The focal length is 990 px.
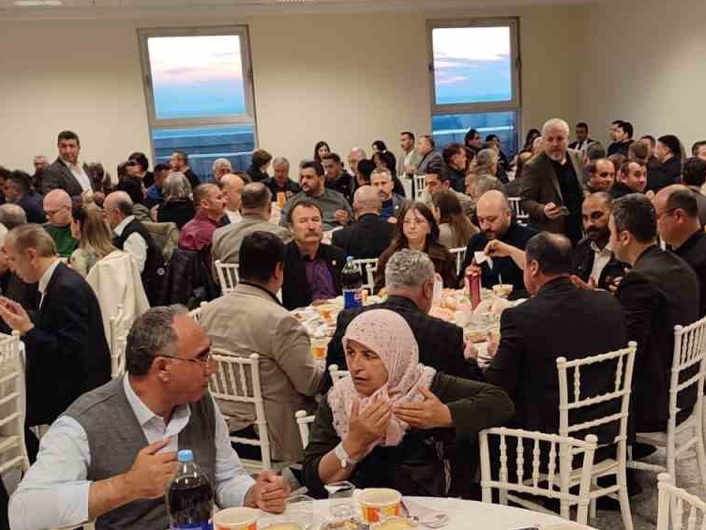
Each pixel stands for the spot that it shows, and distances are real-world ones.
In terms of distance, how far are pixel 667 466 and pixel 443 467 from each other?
2180 millimetres

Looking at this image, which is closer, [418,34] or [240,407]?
[240,407]

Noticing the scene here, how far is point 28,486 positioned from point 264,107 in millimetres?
14188

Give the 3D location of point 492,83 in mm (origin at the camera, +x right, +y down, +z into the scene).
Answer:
(2546, -3245, 18180)

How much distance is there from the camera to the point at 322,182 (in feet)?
32.3

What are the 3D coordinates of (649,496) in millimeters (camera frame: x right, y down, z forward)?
(1595, 1243, 5116)

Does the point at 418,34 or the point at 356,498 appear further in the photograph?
the point at 418,34

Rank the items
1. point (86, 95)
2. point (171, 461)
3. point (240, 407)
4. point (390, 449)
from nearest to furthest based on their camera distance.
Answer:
point (171, 461)
point (390, 449)
point (240, 407)
point (86, 95)

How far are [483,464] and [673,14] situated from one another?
44.4 ft

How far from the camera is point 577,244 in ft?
25.6

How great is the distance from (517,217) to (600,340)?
4.87 meters

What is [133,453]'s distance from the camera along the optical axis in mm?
3003

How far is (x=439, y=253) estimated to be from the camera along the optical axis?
257 inches

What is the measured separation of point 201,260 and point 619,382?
4526 millimetres

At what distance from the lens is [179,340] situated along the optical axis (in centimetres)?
296

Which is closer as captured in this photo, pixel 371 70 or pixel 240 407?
pixel 240 407

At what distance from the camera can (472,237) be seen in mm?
7133

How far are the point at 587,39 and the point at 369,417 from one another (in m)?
16.3

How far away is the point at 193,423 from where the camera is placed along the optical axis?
10.4 feet

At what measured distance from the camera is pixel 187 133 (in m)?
16.5

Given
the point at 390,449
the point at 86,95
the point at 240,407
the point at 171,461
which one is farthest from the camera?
the point at 86,95

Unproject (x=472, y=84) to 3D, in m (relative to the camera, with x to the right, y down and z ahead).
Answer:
(2.15, -3.17, 18.00)

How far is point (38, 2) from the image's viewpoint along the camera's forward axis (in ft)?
45.4
